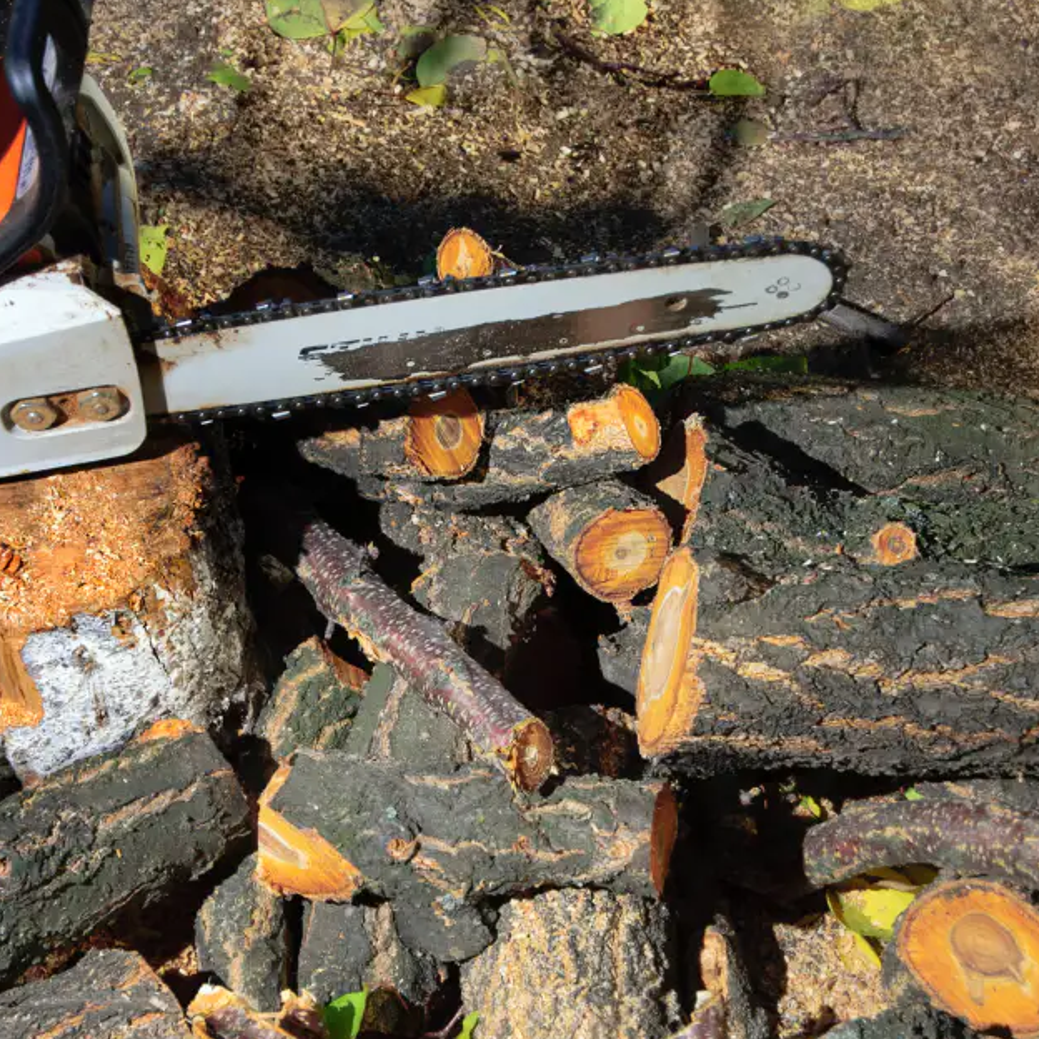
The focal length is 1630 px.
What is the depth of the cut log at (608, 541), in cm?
285.7
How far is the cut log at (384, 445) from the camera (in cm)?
299.4
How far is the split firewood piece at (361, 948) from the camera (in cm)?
263.9
